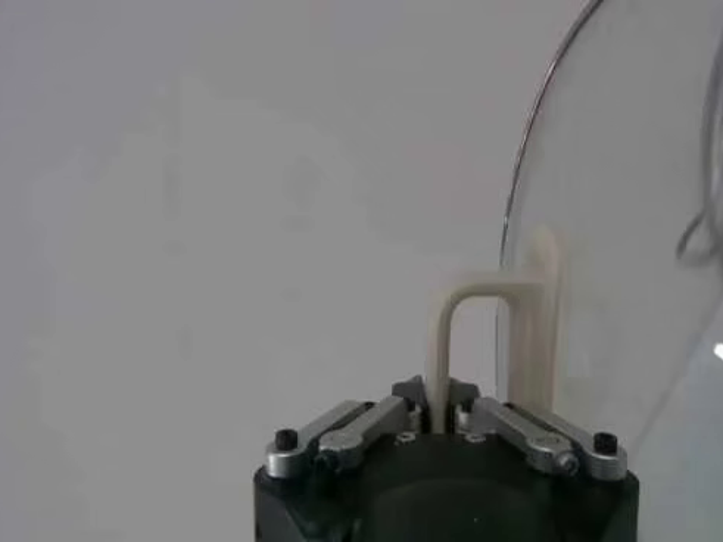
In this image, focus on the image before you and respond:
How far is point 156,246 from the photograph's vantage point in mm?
556

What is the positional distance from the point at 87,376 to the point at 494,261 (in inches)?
20.17

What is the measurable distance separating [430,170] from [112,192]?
33.9 centimetres

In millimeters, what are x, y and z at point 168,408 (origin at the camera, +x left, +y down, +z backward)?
(240, 173, -629)

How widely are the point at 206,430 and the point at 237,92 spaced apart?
414 mm

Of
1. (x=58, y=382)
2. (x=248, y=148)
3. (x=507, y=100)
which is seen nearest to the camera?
(x=507, y=100)

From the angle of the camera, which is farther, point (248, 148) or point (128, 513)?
point (128, 513)

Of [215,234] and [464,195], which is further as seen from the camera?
[215,234]

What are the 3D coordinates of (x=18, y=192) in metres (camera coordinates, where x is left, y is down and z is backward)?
(0.372, -0.086, -0.561)

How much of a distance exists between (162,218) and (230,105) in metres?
0.149

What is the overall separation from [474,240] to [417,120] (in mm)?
134

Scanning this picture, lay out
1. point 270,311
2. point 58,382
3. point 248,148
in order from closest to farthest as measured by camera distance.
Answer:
1. point 248,148
2. point 270,311
3. point 58,382

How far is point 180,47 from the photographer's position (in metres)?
0.475

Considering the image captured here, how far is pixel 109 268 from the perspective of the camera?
22.62 inches

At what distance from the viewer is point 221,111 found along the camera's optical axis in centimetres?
48.2

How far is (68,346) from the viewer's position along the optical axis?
2.038 feet

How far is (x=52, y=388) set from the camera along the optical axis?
65.0cm

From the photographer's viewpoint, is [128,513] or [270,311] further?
[128,513]

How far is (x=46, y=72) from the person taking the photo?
503mm

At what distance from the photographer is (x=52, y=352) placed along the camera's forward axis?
63.2 cm

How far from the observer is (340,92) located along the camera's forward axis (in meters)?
0.449

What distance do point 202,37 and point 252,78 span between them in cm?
6.0

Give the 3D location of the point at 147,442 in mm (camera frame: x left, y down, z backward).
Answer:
(275, 222, -652)
